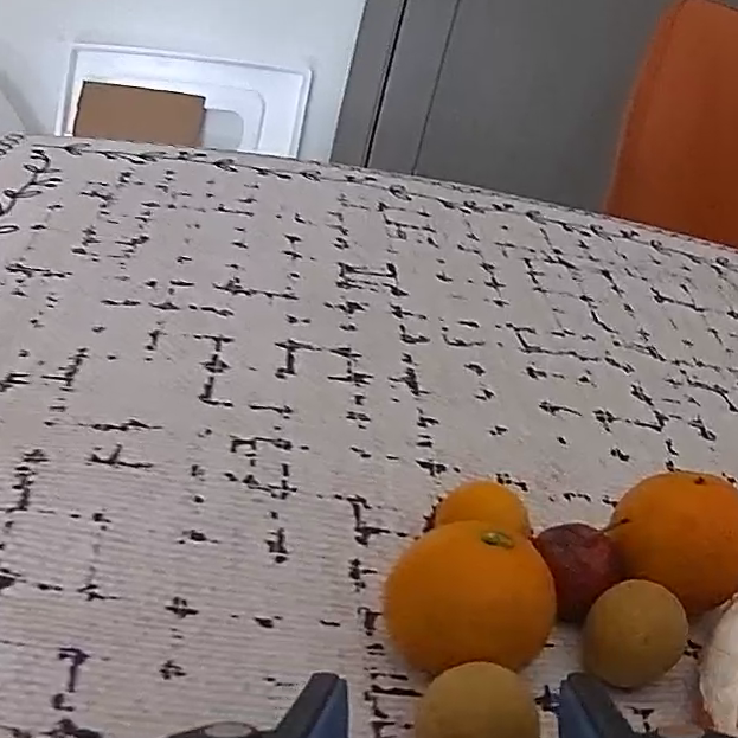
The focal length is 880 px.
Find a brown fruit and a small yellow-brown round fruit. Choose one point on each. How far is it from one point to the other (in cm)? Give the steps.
Brown fruit: pixel (582, 563), depth ≈ 21.9 cm
Small yellow-brown round fruit: pixel (476, 718), depth ≈ 17.0 cm
Gap in the image plane ≈ 3.8 cm
Depth gap = 21.9 - 17.0 = 4.9 cm
Total distance = √(gap in the image plane² + depth gap²) = √(3.8² + 4.9²) = 6.2 cm
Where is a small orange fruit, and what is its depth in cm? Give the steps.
Position in the image: (469, 595)
Edges: (382, 600), (554, 594)
Span in pixels = √((554 - 382)² + (600 - 594)²) = 172 px
Actual span ≈ 3.8 cm
Distance = focal length × actual span / span in pixels = 880 × 3.8 / 172 = 19.4 cm
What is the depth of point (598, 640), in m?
0.21
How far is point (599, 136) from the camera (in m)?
1.67
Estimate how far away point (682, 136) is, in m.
0.69
